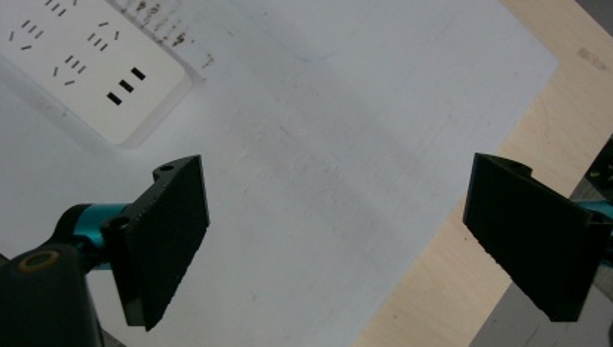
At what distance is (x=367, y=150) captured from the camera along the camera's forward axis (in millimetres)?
318

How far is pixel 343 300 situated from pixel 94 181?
252 mm

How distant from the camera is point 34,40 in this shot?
10.03 inches

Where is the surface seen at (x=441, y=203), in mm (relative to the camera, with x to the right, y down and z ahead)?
(137, 31, 327)

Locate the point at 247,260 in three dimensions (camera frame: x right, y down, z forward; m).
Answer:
(-0.055, 0.080, 0.298)

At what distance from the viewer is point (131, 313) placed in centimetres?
6.3

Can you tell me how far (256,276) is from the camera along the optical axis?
0.298m

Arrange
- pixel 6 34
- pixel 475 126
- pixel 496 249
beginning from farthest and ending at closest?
pixel 475 126
pixel 6 34
pixel 496 249

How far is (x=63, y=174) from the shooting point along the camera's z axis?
0.278 metres

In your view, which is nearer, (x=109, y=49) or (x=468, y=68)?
(x=109, y=49)

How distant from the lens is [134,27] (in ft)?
0.861

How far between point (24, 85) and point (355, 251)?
1.089ft

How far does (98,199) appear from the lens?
0.282 metres

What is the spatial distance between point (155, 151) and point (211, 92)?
0.075 metres

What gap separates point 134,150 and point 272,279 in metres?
0.172

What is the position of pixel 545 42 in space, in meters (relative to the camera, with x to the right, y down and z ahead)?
(0.271, -0.149, 0.364)

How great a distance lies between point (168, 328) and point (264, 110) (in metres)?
0.216

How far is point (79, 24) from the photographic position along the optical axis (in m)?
0.259

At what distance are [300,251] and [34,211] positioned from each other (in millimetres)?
234

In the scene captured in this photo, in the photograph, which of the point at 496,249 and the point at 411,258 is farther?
the point at 411,258

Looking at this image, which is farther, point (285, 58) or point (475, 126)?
point (475, 126)

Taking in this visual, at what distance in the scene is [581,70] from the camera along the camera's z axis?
37.1 cm

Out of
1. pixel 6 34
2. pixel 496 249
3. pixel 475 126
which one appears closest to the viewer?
pixel 496 249
